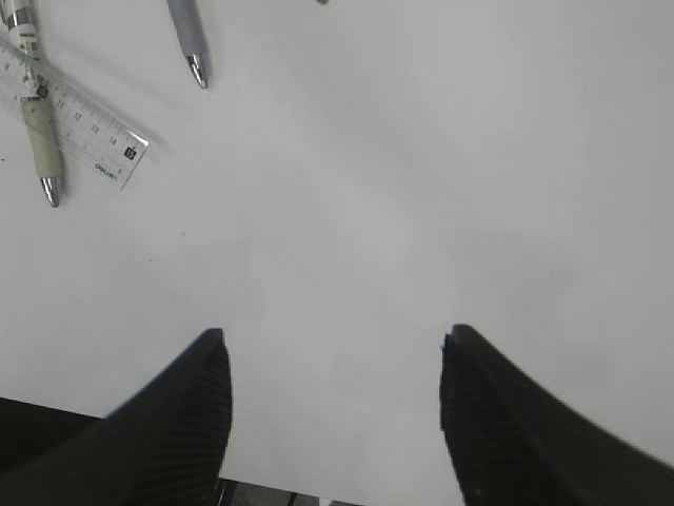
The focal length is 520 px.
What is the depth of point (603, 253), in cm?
29.4
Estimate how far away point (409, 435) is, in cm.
32.0
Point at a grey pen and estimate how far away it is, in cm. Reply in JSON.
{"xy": [197, 62], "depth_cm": 25.3}
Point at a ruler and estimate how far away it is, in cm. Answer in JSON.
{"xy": [92, 134], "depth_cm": 25.3}
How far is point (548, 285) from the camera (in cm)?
29.8
